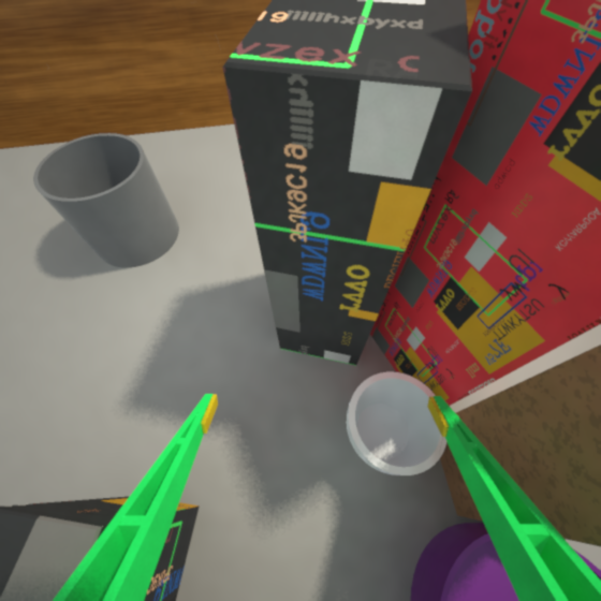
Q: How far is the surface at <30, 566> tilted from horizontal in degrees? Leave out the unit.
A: 0
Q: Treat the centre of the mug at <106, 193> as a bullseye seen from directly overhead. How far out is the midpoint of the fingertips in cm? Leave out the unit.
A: 23.3
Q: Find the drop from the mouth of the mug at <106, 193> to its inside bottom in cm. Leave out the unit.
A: 7.1
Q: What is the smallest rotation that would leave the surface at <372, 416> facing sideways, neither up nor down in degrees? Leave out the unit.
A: 90
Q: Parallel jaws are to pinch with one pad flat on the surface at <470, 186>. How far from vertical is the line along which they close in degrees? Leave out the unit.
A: 90
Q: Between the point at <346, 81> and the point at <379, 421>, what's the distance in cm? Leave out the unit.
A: 18.8
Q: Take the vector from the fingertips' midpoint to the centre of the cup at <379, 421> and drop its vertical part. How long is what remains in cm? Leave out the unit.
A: 4.2
